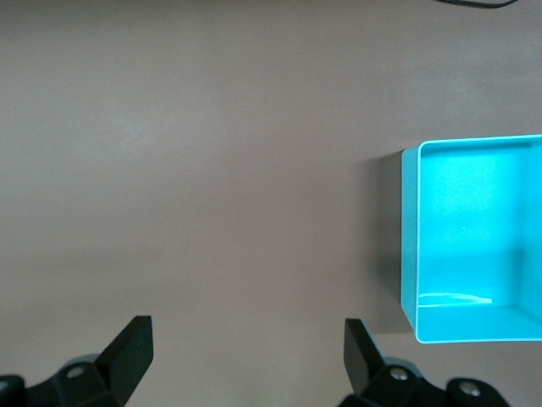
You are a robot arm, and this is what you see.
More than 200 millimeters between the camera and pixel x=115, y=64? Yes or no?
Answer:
Yes
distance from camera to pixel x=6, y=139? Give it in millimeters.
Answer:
607 millimeters
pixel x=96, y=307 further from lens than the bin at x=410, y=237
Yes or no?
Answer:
Yes
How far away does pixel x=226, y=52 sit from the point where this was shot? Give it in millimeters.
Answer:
567 millimeters
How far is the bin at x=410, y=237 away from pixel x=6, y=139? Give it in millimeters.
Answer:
747 millimeters
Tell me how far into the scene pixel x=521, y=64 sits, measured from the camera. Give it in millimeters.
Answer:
547 millimeters
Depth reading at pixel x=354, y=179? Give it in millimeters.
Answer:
588 millimeters
